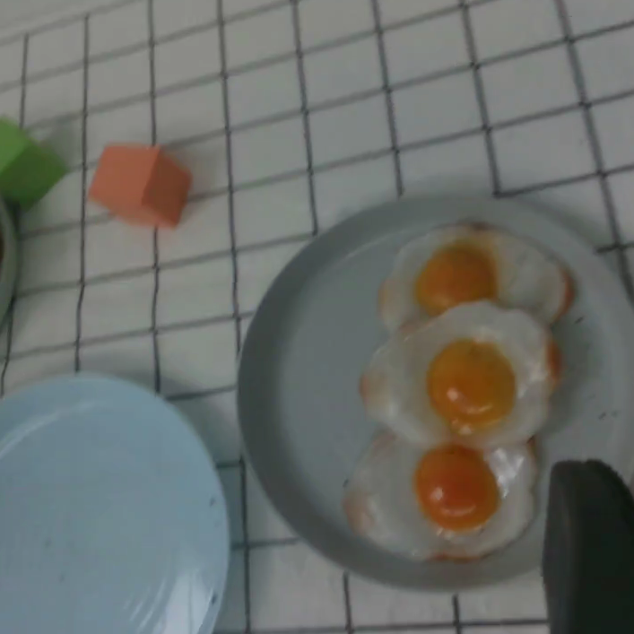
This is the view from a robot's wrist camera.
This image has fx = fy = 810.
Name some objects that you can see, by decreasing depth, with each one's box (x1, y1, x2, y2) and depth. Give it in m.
orange block: [88, 144, 191, 228], 0.426 m
fried egg: [378, 224, 573, 331], 0.375 m
fried egg: [360, 302, 561, 450], 0.344 m
fried egg: [343, 431, 537, 560], 0.341 m

